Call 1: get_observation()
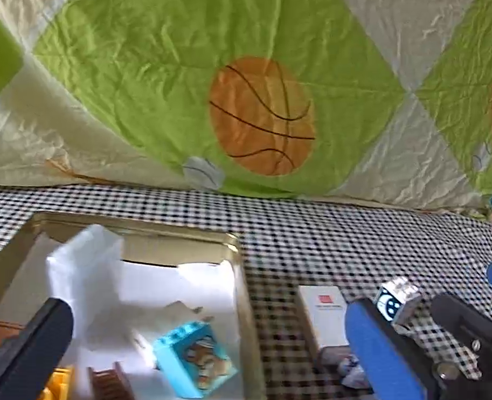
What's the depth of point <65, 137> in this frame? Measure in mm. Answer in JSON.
{"value_mm": 390}
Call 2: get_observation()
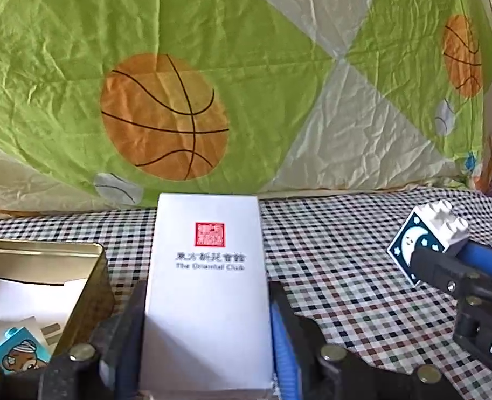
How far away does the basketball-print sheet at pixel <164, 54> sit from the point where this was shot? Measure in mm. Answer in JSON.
{"value_mm": 345}
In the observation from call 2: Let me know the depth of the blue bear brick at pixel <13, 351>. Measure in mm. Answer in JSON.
{"value_mm": 132}
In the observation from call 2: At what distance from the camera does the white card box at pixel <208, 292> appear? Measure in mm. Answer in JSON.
{"value_mm": 103}
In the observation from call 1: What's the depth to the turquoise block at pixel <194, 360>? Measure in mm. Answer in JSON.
{"value_mm": 173}
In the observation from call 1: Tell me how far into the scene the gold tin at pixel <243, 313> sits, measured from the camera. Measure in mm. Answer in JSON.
{"value_mm": 223}
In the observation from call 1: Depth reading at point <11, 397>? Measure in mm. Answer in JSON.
{"value_mm": 57}
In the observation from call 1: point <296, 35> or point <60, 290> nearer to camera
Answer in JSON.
{"value": "point <60, 290>"}
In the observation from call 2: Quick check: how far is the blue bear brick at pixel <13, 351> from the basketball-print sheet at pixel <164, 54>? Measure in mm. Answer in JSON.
{"value_mm": 332}
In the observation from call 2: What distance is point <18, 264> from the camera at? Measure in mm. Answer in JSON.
{"value_mm": 232}
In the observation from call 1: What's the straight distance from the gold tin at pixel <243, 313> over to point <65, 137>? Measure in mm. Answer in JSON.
{"value_mm": 335}
